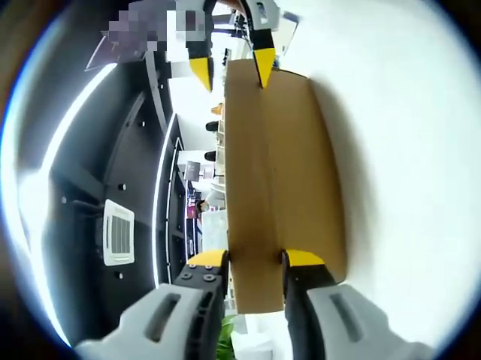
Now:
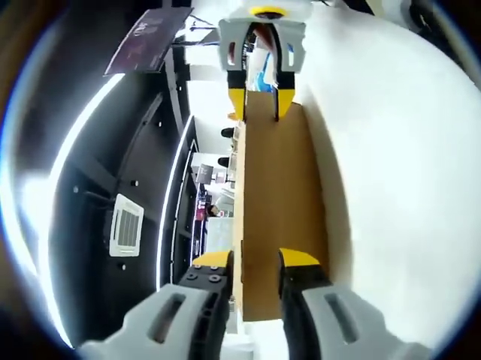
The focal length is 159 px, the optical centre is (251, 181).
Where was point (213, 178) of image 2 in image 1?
[200, 175]
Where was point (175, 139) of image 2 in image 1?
[159, 138]
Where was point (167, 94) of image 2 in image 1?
[149, 92]
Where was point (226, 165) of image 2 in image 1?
[213, 159]
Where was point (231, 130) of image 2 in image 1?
[216, 123]
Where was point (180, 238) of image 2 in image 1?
[173, 239]
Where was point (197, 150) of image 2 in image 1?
[182, 148]
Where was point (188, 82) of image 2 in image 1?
[169, 80]
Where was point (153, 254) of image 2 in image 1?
[148, 259]
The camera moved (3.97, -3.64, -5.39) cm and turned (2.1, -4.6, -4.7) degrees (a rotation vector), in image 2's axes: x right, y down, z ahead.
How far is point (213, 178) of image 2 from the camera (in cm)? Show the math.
In image 1: (200, 175)
Lens distortion: small
Corrected for the turn = (200, 175) rotated by (-2.1, 4.6, 4.7) degrees = (214, 177)
Disparity in x = 214 - 213 = 1 px, too small to triangulate
Depth by eye ≈ 372.5 cm
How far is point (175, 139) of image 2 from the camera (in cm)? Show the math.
In image 1: (159, 138)
Lens distortion: too large to triangulate
Depth by eye ≈ 404.6 cm
